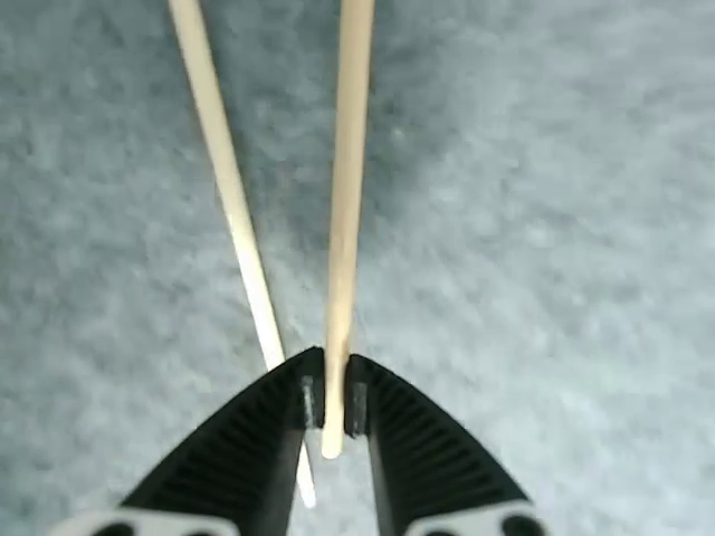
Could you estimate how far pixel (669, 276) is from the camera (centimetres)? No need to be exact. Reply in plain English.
Pixel (669, 276) lies at roughly 14 centimetres from the camera.

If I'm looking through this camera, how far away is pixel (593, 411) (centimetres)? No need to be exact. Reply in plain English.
In camera coordinates, pixel (593, 411) has a depth of 16 centimetres.

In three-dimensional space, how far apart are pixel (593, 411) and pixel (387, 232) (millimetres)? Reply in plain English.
The distance of pixel (593, 411) from pixel (387, 232) is about 91 millimetres.

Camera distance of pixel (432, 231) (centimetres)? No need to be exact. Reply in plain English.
The z-distance from the camera to pixel (432, 231) is 14 centimetres.

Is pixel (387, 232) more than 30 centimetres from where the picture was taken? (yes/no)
no

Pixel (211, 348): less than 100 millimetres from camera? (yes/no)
no

